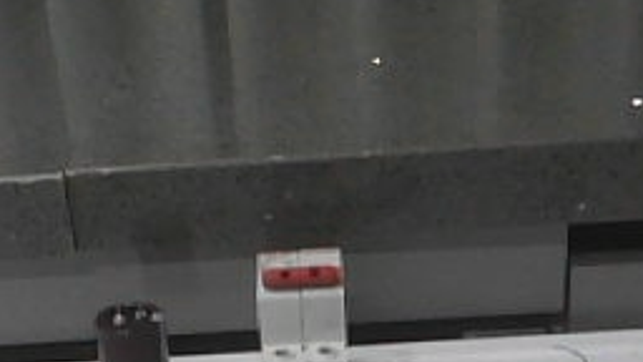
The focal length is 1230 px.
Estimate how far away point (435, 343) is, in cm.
58.5
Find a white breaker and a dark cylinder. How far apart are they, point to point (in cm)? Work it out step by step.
White breaker: at (300, 282), depth ≈ 49.3 cm
Dark cylinder: at (131, 340), depth ≈ 51.0 cm
Difference across the image ≈ 7.3 cm
Depth difference = 51.0 - 49.3 = 1.7 cm
Straight-line distance = √(difference across the image² + depth difference²) = √(7.3² + 1.7²) = 7.5 cm
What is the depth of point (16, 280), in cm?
59.1
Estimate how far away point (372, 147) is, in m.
0.555
